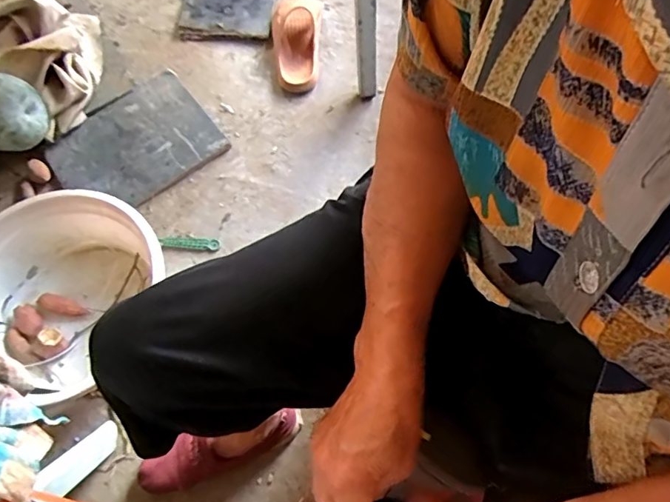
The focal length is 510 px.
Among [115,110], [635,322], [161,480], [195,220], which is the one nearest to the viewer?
[635,322]

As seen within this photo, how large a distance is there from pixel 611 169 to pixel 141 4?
1218 millimetres

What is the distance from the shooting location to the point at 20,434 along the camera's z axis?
527mm

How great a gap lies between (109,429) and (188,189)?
435mm

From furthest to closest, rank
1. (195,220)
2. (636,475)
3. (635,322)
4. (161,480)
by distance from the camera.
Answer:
(195,220) → (161,480) → (636,475) → (635,322)

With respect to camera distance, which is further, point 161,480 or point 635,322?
point 161,480

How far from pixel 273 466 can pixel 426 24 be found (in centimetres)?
62.9

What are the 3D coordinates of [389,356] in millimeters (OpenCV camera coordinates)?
(36, 70, 335)

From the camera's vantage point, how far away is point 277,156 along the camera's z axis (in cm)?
96.4

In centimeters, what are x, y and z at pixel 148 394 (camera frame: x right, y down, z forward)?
(-13.2, 10.1, 34.9)

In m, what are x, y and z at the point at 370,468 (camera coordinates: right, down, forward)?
(0.022, 0.138, 0.316)

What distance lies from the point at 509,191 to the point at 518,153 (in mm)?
22

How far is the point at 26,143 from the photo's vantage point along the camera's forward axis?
3.007 ft

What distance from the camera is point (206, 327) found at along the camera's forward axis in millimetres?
352

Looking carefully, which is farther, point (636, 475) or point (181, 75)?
point (181, 75)

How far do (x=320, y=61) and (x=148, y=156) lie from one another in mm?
399

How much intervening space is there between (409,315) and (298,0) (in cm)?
98.3

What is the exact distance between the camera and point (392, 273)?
1.146ft

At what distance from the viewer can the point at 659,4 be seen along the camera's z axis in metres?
0.157

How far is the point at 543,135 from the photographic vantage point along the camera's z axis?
24.6 cm

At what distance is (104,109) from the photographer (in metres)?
1.011

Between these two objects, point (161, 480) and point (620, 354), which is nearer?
point (620, 354)

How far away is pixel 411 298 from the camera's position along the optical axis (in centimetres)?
34.4
